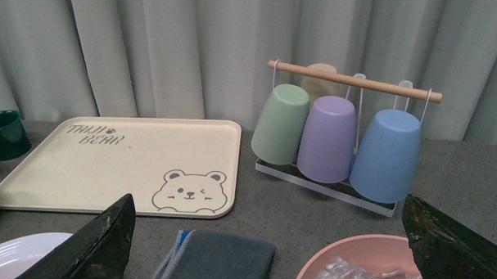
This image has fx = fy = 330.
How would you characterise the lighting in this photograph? Soft and fairly even.
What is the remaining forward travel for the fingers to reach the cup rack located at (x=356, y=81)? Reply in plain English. The cup rack located at (x=356, y=81) lies ahead of the gripper tips, along the gripper axis, by 38.5 cm.
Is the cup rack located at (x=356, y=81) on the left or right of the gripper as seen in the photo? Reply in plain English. In the photo, the cup rack located at (x=356, y=81) is found to the right of the gripper.
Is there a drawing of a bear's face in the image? Yes, there is.
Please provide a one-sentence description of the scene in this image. A dark grey surface in front of a pale curtain holds a cream tray with a bear drawing, a rack of pastel cups, a folded dark cloth, a pink dish containing some items, a white dish and a dark green object, with dark gripper parts visible at the lower edges.
